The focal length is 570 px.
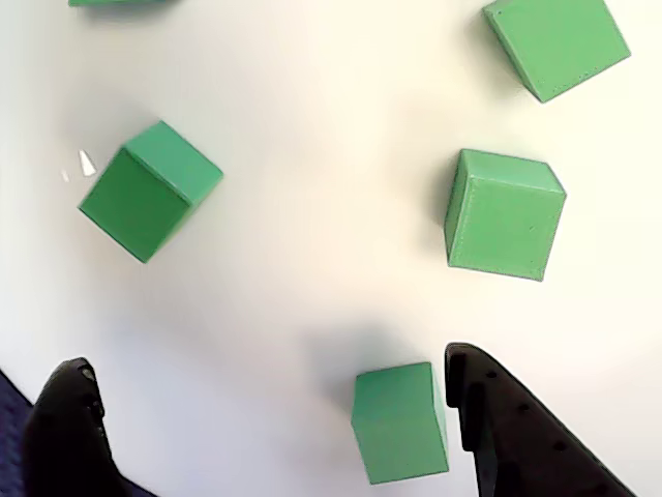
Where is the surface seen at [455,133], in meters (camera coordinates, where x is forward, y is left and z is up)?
(0.124, -0.019, 0.025)

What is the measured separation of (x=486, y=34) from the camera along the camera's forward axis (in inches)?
4.50

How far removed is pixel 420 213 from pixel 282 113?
40mm

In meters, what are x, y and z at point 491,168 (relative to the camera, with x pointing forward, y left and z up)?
(0.115, -0.025, 0.016)

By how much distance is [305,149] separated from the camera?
13.0 centimetres

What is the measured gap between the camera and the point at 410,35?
117mm

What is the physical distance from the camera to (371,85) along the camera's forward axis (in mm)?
122

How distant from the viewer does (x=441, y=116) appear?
123 millimetres

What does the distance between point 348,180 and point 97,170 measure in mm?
72

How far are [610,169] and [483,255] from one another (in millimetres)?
39

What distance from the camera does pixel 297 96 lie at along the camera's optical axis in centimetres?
12.5

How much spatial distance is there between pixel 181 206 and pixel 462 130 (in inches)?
2.50

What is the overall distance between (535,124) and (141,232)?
91 millimetres

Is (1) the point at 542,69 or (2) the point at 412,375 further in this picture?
(2) the point at 412,375

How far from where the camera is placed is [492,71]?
0.117 metres

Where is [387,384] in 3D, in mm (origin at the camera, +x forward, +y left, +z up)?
(143, -4, -36)

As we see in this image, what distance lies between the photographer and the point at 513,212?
112mm

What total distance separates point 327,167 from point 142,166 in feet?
0.142

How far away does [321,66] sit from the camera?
0.122 m
